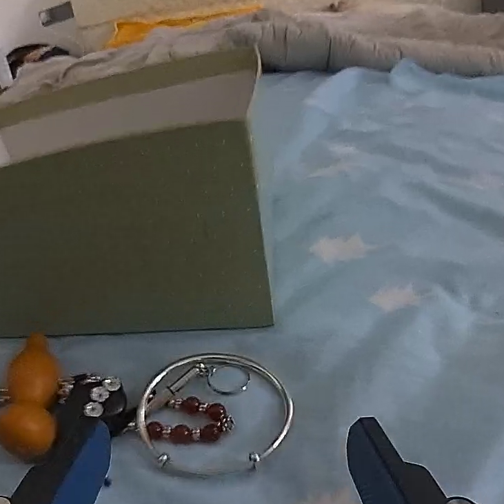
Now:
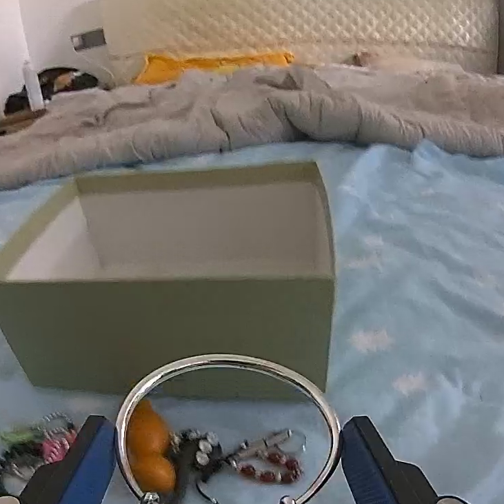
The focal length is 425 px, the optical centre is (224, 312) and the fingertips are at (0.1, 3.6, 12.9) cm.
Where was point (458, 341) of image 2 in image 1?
[457, 246]
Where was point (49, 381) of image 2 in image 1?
out of view
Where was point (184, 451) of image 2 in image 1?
[72, 401]
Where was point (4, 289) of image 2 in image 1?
out of view
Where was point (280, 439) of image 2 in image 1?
[193, 376]
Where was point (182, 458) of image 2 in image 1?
[69, 410]
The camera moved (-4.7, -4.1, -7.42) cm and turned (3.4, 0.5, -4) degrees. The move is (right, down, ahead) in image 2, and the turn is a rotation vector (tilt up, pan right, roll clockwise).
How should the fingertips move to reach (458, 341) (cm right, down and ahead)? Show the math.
Match in image 1: (457, 246)
Lens distortion: too large to triangulate
Depth by eye ≈ 31.0 cm
Right of the camera ≈ 19.2 cm
Down from the camera ≈ 2.4 cm
From the fingertips = (right, down, depth) − fingertips = (19.2, 2.4, 31.0) − (0.1, 3.6, 12.9) = (19.1, -1.2, 18.1) cm
Would closing now pinch that exact spot? no
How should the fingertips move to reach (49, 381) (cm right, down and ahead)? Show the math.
Match in image 1: out of view, so can't triangulate
Depth by eye ≈ 31.1 cm
Right of the camera ≈ -13.8 cm
Down from the camera ≈ 5.4 cm
From the fingertips = (right, down, depth) − fingertips = (-13.8, 5.4, 31.1) − (0.1, 3.6, 12.9) = (-13.9, 1.8, 18.2) cm
Would closing now pinch that exact spot? no
